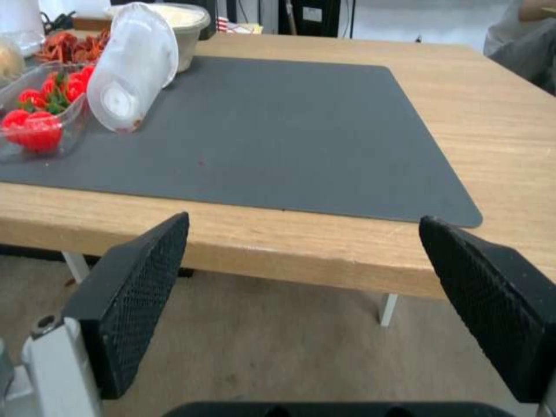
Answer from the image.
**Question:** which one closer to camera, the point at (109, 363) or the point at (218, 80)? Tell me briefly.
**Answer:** The point at (109, 363), it seems.

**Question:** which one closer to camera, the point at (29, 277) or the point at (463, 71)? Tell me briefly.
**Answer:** The point at (463, 71), it seems.

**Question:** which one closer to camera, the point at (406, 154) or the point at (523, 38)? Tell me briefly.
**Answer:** The point at (406, 154), it seems.

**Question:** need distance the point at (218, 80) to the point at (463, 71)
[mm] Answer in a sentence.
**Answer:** I'd say 441 millimeters.

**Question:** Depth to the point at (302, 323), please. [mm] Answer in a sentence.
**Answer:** The point at (302, 323) sits about 1044 millimeters away.

